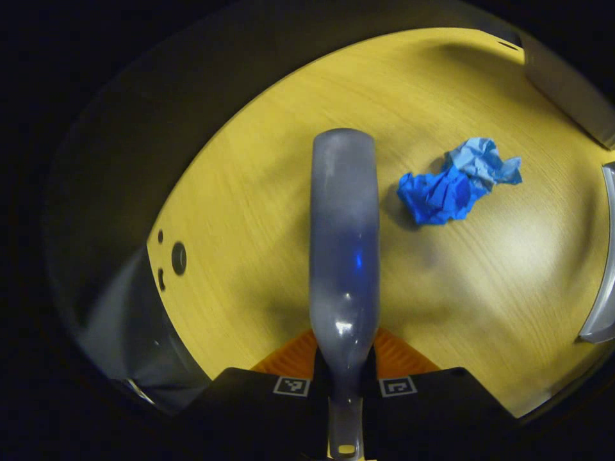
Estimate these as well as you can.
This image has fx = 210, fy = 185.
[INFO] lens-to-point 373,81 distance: 6.2 in
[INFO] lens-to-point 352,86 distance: 6.6 in
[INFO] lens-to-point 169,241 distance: 10.9 in
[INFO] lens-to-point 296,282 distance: 6.2 in
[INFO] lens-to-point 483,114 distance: 3.9 in
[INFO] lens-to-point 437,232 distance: 4.5 in
